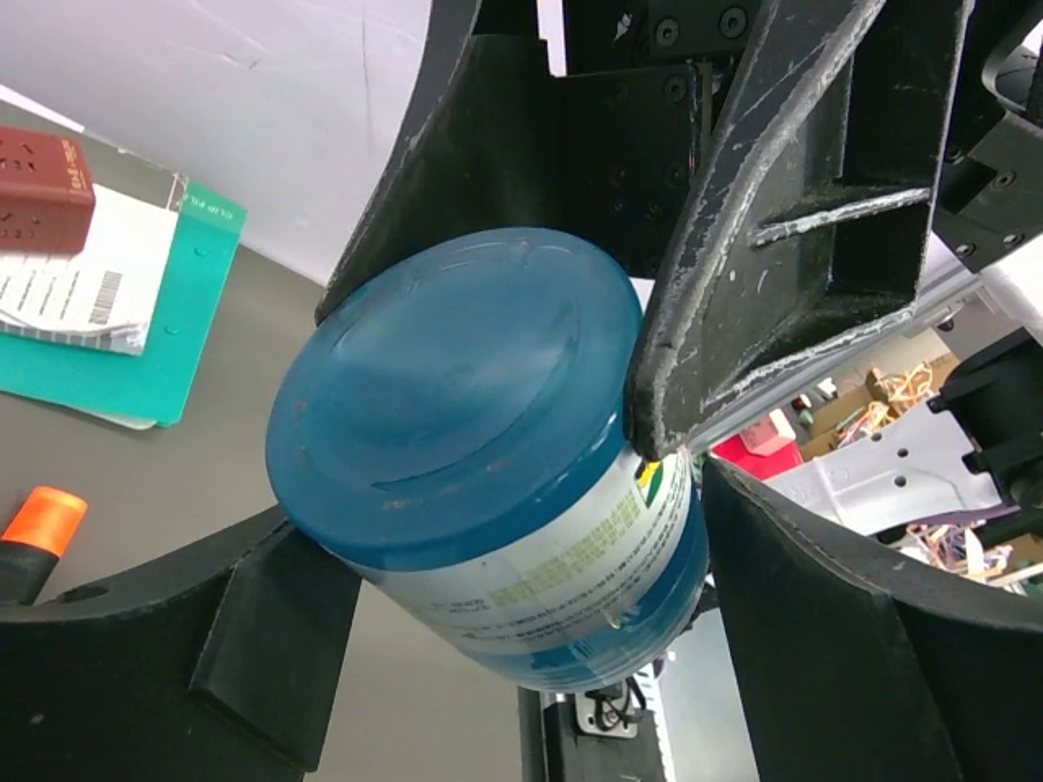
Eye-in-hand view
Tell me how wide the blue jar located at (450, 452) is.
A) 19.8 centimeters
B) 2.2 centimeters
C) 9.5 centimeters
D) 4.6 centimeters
D) 4.6 centimeters
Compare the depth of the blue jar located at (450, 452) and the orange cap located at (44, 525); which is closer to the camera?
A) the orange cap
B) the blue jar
B) the blue jar
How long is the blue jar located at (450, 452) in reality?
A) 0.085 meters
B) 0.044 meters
A) 0.085 meters
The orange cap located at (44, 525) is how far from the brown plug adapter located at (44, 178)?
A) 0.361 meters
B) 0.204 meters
B) 0.204 meters
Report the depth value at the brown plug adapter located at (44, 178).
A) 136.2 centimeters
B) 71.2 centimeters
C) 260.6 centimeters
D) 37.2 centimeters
D) 37.2 centimeters
